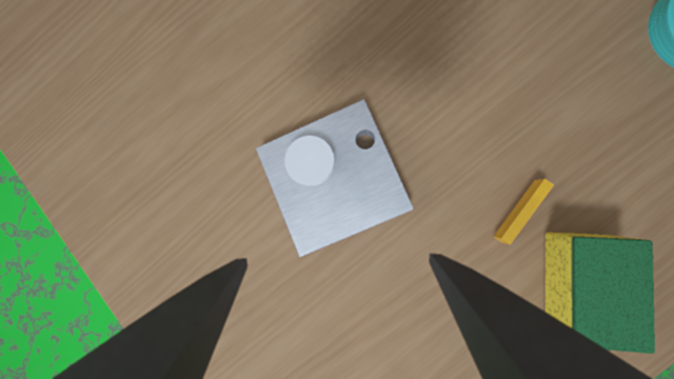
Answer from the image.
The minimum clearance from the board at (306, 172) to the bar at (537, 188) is 0.081 m.
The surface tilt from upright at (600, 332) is 90 degrees.
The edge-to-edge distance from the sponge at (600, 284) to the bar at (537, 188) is 0.026 m.
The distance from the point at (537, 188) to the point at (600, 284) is 0.085 m.
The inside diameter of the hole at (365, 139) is 0.019 m.
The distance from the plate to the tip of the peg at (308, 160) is 0.011 m.
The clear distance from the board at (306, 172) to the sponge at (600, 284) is 0.125 m.
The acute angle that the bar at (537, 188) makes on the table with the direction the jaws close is 53 degrees.
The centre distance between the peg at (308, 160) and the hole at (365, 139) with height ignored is 0.055 m.
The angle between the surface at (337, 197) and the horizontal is 0 degrees.
